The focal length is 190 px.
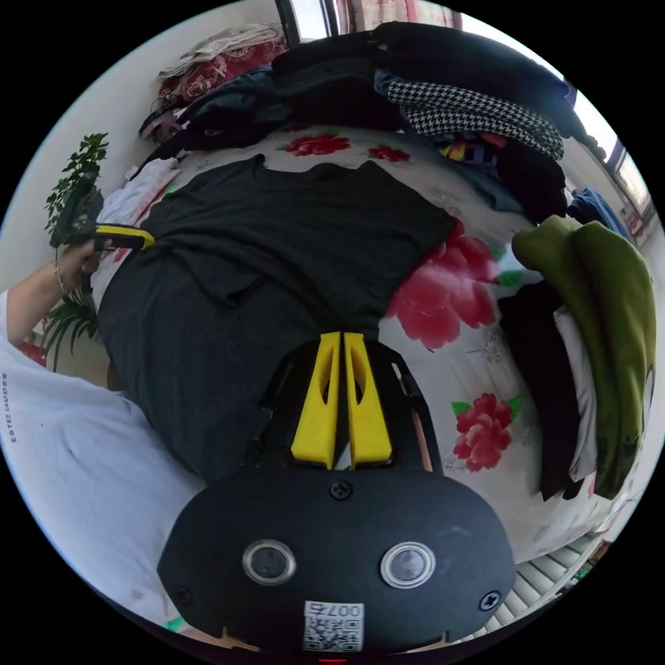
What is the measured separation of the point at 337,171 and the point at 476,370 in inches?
13.55

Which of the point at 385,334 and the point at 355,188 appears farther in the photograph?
the point at 355,188

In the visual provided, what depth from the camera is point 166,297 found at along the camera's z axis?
0.22 meters

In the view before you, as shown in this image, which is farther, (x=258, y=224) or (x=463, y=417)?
(x=258, y=224)

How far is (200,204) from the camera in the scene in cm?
27.4

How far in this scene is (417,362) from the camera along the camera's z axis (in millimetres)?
180

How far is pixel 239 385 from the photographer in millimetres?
185

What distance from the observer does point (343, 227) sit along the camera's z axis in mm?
219

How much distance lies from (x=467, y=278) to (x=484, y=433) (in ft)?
0.58

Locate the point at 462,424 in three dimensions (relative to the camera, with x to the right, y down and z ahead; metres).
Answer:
(0.129, 0.086, 0.159)

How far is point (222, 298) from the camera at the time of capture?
21.1 centimetres

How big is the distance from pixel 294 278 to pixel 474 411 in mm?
241

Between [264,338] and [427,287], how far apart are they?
18.6cm

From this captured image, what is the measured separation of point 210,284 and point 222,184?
0.26 m

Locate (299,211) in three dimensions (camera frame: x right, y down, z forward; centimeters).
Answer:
(-4.7, -17.5, 23.4)

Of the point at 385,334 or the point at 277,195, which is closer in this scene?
the point at 385,334

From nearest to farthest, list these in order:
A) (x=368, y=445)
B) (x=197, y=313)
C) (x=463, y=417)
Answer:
(x=368, y=445) < (x=463, y=417) < (x=197, y=313)

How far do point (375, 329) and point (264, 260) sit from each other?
0.15 metres

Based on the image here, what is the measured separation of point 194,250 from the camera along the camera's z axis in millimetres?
239

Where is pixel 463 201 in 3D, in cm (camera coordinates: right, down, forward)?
(21.8, -23.0, 23.6)

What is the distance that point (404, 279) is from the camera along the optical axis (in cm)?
20.0

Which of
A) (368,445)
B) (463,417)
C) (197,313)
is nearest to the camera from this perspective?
(368,445)

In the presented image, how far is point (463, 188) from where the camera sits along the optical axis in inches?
9.73
